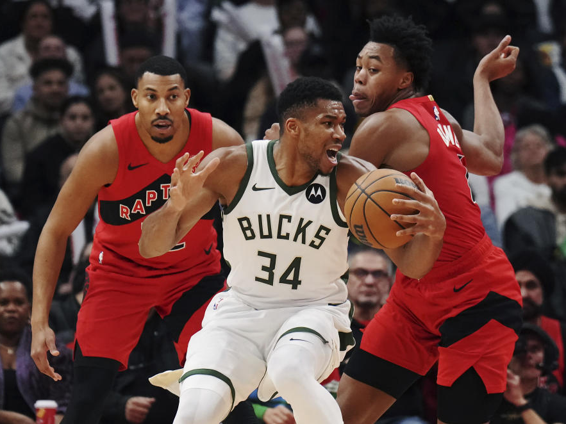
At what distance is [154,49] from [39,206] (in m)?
2.81

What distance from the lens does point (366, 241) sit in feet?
27.6

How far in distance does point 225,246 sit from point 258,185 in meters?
0.38

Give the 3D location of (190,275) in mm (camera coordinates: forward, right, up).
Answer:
(10430, -499, -345)

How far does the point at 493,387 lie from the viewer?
9289 millimetres

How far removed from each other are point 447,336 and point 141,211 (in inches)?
73.1

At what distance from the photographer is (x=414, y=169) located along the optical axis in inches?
365

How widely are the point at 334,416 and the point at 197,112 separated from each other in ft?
8.49

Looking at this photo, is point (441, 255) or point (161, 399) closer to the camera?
point (441, 255)

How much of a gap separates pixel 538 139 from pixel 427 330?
9022 millimetres

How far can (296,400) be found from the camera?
320 inches

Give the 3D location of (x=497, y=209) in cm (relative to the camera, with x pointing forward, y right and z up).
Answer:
(1816, 202, 2)

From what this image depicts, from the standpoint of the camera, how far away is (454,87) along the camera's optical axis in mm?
19718

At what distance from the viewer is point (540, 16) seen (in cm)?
2384

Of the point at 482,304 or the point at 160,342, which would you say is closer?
the point at 482,304

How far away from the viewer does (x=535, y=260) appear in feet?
48.1

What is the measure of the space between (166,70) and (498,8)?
1169 cm

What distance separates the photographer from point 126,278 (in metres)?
10.3

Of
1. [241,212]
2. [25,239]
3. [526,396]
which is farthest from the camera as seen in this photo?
[25,239]

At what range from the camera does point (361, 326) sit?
42.4 ft

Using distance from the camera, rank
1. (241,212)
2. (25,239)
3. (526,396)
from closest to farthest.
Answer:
1. (241,212)
2. (526,396)
3. (25,239)

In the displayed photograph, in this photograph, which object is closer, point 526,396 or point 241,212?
point 241,212

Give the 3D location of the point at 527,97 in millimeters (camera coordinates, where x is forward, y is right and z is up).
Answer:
(20264, 2574, 1209)
